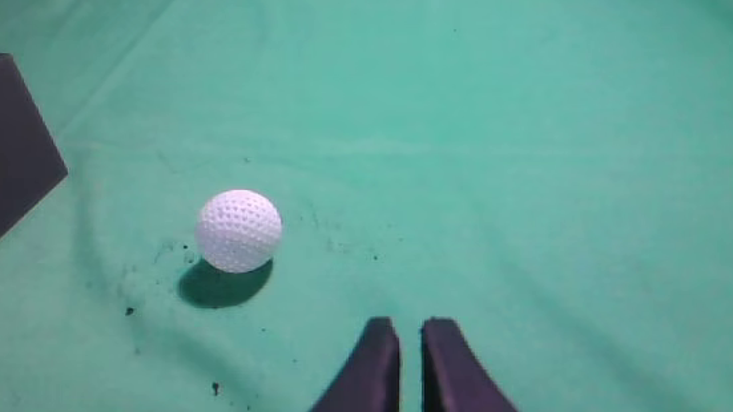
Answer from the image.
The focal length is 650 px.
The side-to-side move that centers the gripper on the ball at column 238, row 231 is seven centimetres left.
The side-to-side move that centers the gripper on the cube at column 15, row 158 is twenty centimetres left.
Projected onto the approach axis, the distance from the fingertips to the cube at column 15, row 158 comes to twenty-three centimetres.
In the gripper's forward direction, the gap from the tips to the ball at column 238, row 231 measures sixteen centimetres.
